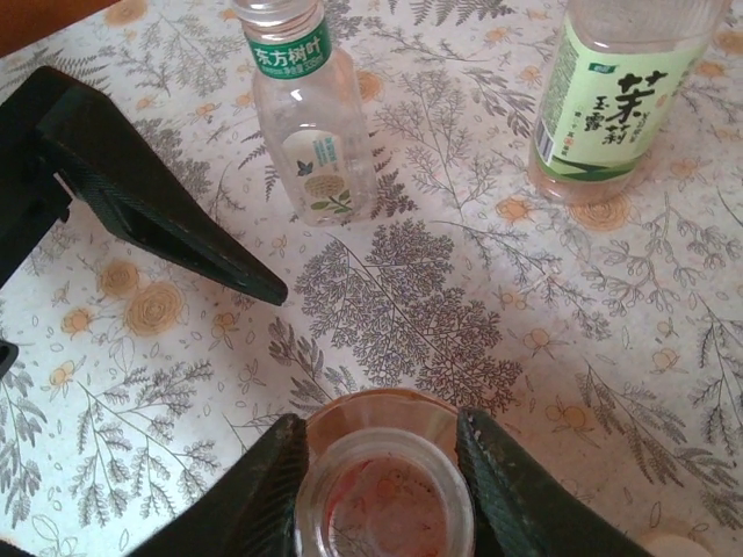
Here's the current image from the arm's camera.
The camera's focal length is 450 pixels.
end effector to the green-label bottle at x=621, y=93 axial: 16.4 cm
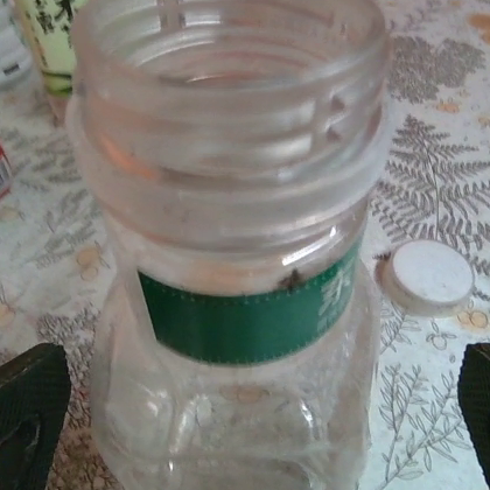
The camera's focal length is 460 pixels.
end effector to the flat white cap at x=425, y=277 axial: 10.3 cm
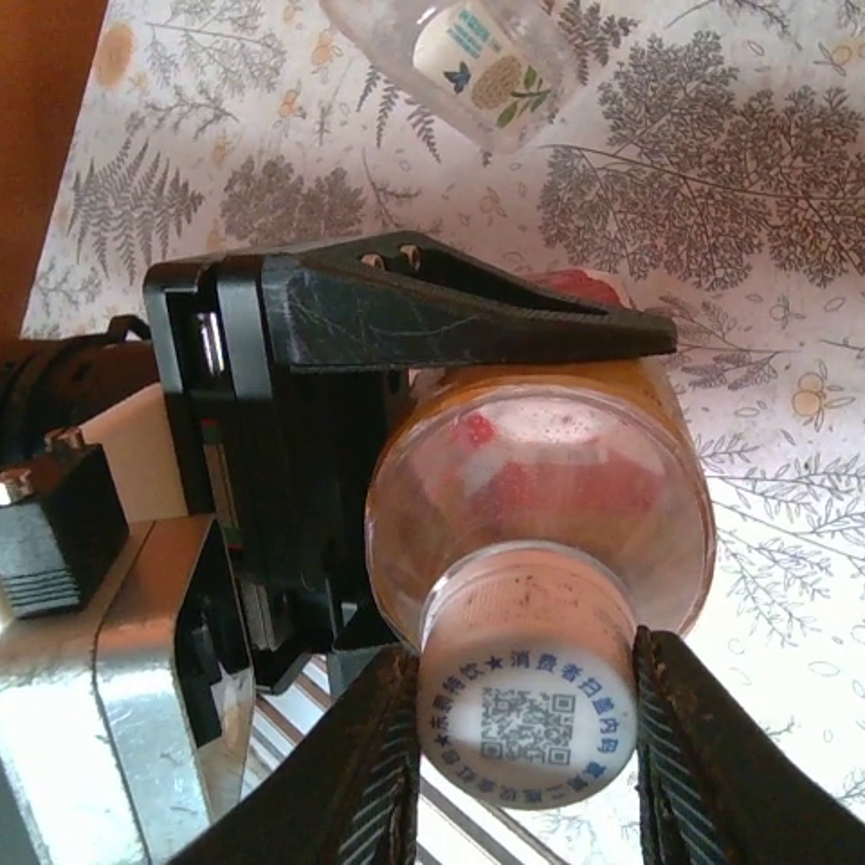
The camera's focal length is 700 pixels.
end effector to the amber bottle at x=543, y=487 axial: 3.1 cm
